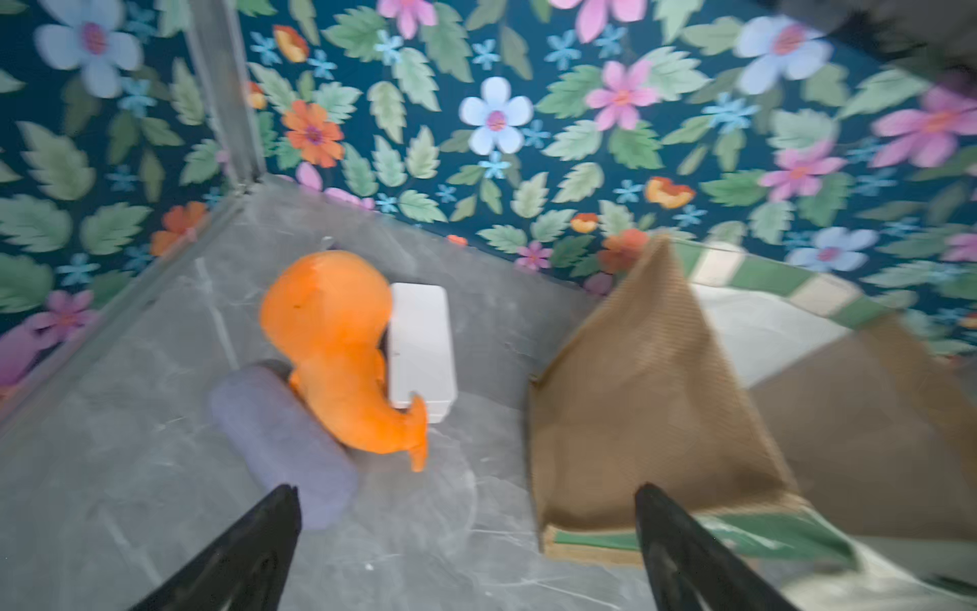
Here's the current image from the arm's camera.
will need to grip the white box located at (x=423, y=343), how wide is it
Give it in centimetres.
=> 7.0 cm
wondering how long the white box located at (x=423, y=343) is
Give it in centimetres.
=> 12.9 cm
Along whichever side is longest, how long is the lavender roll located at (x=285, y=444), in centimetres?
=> 15.6 cm
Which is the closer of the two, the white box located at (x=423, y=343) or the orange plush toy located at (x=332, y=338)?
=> The orange plush toy
